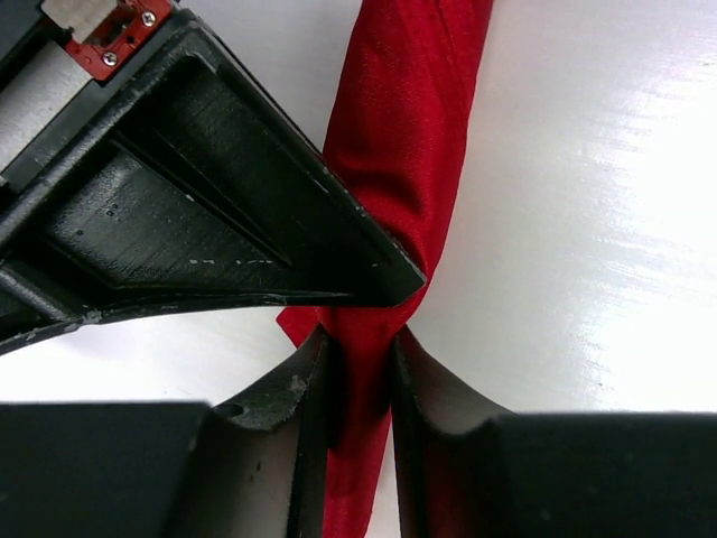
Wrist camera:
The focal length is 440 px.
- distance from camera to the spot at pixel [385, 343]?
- The spot at pixel [385, 343] has a depth from the camera of 127mm.
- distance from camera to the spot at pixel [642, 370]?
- The spot at pixel [642, 370] has a depth from the camera of 124mm.
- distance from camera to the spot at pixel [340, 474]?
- The spot at pixel [340, 474] has a depth from the camera of 134mm.
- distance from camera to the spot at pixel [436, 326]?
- The spot at pixel [436, 326] has a depth from the camera of 147mm.
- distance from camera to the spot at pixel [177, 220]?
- The spot at pixel [177, 220] has a depth from the camera of 93mm.
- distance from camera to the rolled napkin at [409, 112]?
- The rolled napkin at [409, 112] has a depth from the camera of 119mm.
